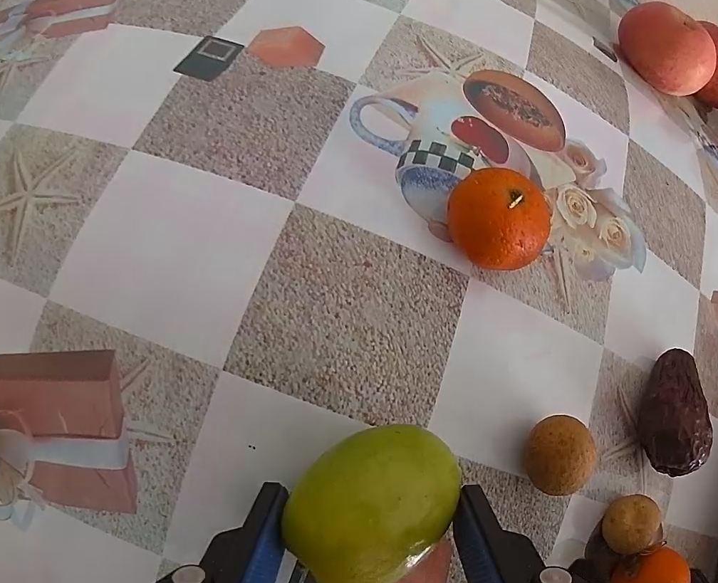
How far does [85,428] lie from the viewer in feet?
0.360

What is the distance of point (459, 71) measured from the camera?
0.181m

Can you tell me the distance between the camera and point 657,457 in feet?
0.432

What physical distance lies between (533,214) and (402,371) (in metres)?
0.067

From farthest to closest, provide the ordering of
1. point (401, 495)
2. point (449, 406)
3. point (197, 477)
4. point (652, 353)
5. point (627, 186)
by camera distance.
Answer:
point (627, 186) → point (652, 353) → point (449, 406) → point (197, 477) → point (401, 495)

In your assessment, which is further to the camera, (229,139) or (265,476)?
(229,139)

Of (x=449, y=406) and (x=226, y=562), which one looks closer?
(x=226, y=562)

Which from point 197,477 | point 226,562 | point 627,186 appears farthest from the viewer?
point 627,186

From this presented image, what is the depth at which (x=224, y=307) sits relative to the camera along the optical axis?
131mm

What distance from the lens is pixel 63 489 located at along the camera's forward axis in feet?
0.334

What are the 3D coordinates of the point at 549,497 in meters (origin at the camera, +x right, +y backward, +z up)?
(0.070, -0.136, -0.072)

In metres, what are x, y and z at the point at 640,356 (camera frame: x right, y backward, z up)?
(0.125, -0.164, -0.023)

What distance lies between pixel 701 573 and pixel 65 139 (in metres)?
0.338

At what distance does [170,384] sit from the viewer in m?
0.120

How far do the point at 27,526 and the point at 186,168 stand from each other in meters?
0.132

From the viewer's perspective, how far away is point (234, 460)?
11.8 cm

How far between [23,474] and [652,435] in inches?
8.84

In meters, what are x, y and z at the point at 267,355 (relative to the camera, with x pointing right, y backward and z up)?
(-0.028, -0.129, -0.019)

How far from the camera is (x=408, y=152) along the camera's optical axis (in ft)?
0.531

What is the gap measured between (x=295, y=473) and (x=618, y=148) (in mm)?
215

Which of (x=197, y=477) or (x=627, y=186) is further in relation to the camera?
(x=627, y=186)

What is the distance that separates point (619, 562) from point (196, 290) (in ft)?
0.619

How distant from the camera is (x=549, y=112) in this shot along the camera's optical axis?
18.7cm
